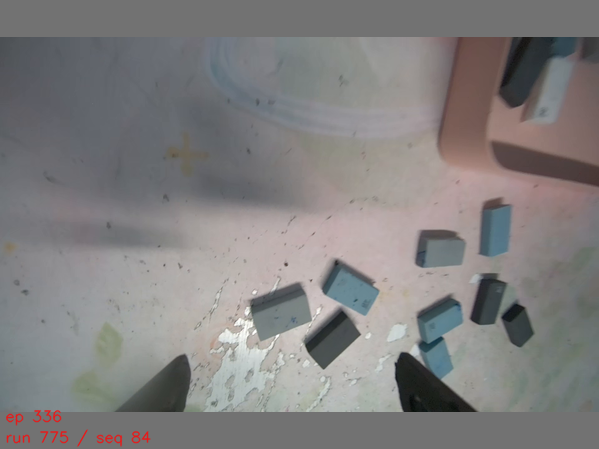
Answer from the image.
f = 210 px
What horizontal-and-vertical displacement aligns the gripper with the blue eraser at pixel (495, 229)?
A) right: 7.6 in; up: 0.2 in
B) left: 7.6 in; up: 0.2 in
A
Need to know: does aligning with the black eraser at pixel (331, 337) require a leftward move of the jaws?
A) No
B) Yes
A
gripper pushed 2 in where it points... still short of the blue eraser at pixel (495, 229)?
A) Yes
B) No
A
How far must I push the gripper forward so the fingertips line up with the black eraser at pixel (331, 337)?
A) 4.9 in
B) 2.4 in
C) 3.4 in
B
